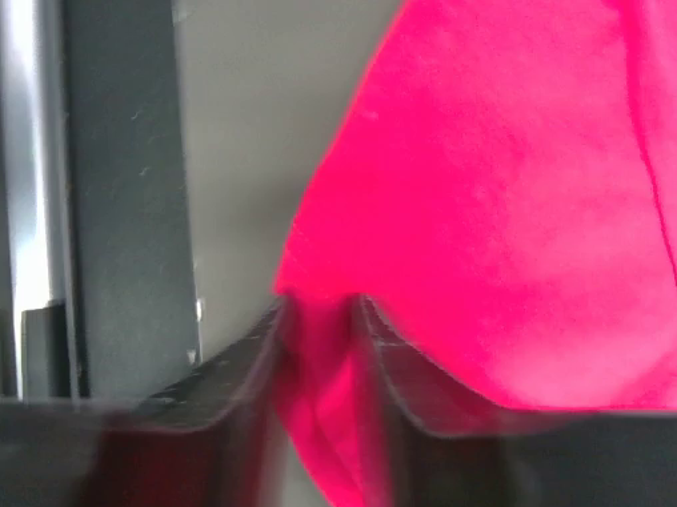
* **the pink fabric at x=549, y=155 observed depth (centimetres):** 17
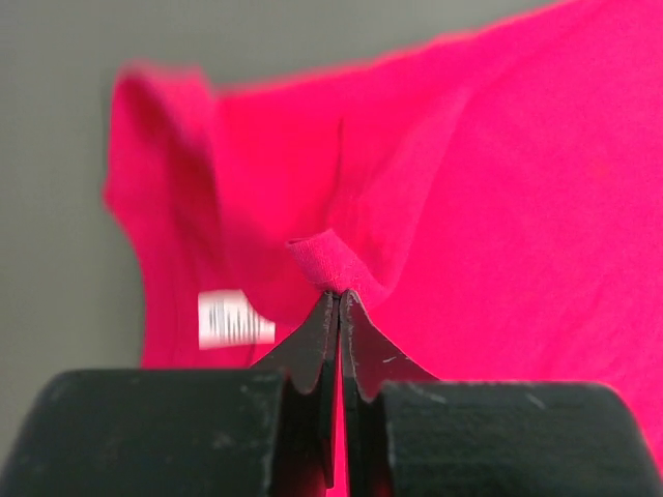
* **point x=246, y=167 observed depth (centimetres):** 24
